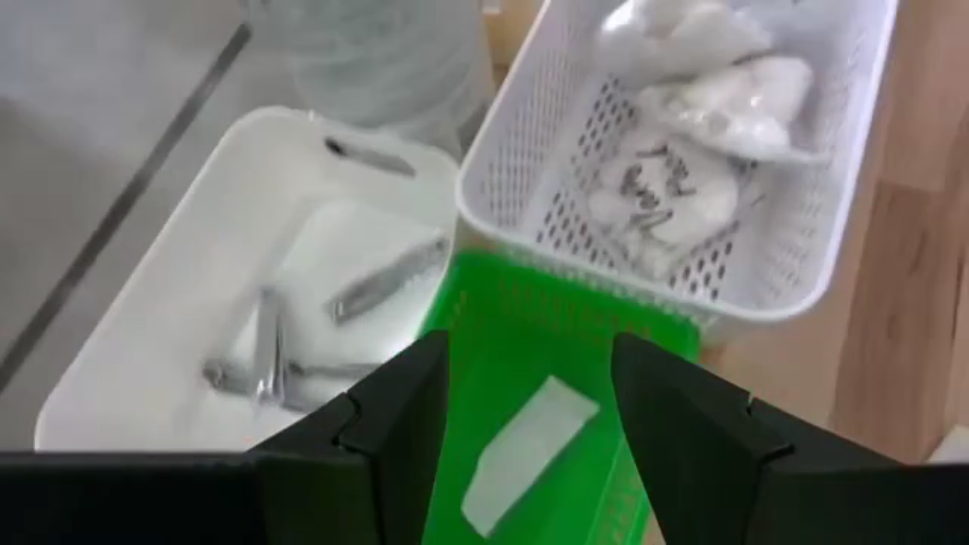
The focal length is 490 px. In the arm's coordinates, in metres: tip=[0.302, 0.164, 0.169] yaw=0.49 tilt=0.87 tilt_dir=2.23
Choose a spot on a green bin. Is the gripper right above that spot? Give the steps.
Green bin: pixel (521, 327)
Spot straight below the gripper: (569, 464)
Gap right in the picture ≈ -0.021 m
Gap up in the picture ≈ 0.071 m
Picture right, in the arm's axes = (cos(yaw), sin(yaw)) = (cos(0.49), sin(0.49)) = (0.882, 0.471)
Picture up, in the arm's axes = (-sin(yaw), cos(yaw)) = (-0.471, 0.882)
Move = gap right × picture right + gap up × picture up = -0.021 × (0.882, 0.471) + 0.071 × (-0.471, 0.882) = (-0.052, 0.053) m
New position = tip + move = (0.302, 0.164) + (-0.052, 0.053) = (0.250, 0.217) m
Distance to move = √((-0.052)² + 0.053²) = 0.074 m
Lined up (within 0.02 m)? 0.074 ≥ 0.02, so no
